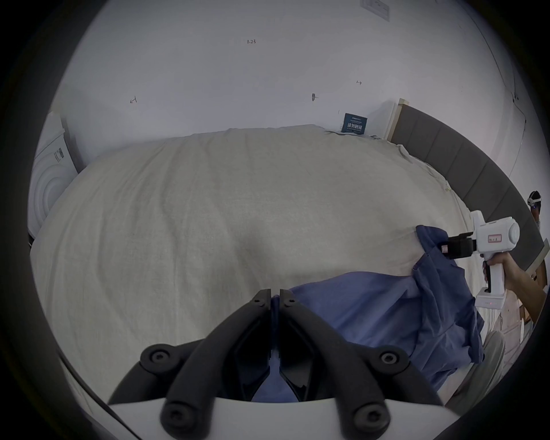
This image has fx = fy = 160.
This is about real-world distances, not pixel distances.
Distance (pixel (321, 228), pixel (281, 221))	7.5 centimeters
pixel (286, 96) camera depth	68.4 centimeters
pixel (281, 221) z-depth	29.7 centimeters
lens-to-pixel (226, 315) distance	18.2 centimeters
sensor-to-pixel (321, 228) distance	29.4 centimeters
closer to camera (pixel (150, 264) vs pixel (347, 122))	Pixel (150, 264)
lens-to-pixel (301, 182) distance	38.7 centimeters
